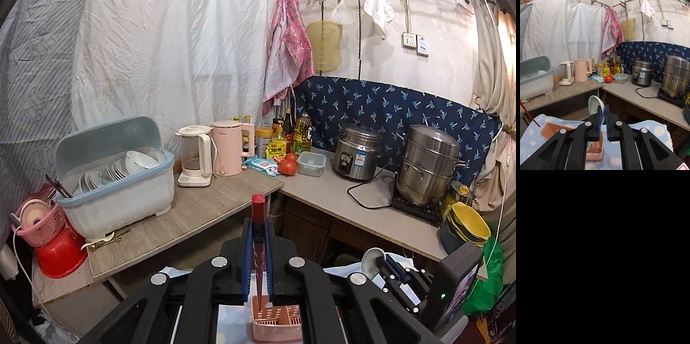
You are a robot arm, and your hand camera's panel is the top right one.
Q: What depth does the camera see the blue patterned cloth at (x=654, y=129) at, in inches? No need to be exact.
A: 12
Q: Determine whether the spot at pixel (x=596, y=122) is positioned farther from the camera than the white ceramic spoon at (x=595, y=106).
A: No.
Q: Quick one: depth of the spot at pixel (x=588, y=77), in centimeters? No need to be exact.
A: 89
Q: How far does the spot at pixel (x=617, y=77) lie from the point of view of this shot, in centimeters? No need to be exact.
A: 87
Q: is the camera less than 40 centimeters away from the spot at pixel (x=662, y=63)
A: No.
